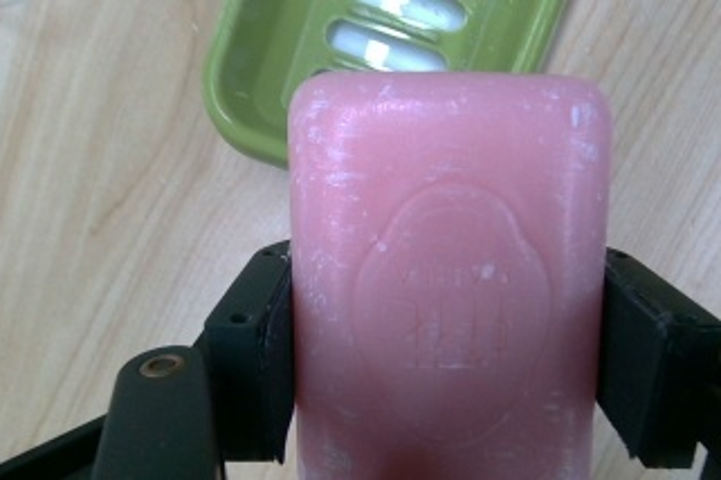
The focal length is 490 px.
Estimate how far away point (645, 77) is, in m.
0.166
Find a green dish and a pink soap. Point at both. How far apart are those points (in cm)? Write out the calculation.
Green dish: at (288, 39), depth ≈ 16.0 cm
Pink soap: at (450, 162), depth ≈ 7.3 cm
Gap in the image plane ≈ 7.3 cm
Depth gap = 16.0 − 7.3 = 8.7 cm
Straight-line distance = √(gap in the image plane² + depth gap²) = √(7.3² + 8.7²) = 11.4 cm
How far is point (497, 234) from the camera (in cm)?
7.4
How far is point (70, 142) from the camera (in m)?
0.183
